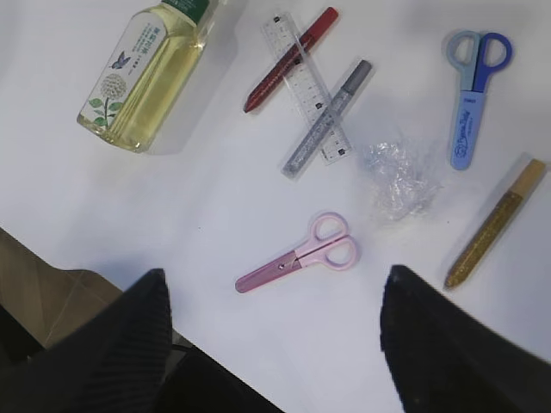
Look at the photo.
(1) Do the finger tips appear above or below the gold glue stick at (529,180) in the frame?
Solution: In the frame, the finger tips are below the gold glue stick at (529,180).
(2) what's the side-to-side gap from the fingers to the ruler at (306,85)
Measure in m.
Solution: The off-center distance of the ruler at (306,85) from the gripper centerline is 0.039 metres right.
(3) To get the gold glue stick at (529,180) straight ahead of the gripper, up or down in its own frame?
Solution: For pointing at the gold glue stick at (529,180), the required vertical shift in the gripper frame is down.
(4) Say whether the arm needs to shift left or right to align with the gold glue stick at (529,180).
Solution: The gold glue stick at (529,180) is positioned to the gripper's right.
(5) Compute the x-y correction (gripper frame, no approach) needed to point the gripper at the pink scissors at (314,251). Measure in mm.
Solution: Aligning the claw with the pink scissors at (314,251) in the end effector's frame takes 43 millimetres right and 143 millimetres down.
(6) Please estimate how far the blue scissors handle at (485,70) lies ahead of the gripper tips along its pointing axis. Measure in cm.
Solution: The approach depth from the fingertips to the blue scissors handle at (485,70) is about 27.8 centimetres.
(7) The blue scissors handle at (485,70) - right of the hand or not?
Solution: yes
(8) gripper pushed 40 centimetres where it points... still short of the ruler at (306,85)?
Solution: no
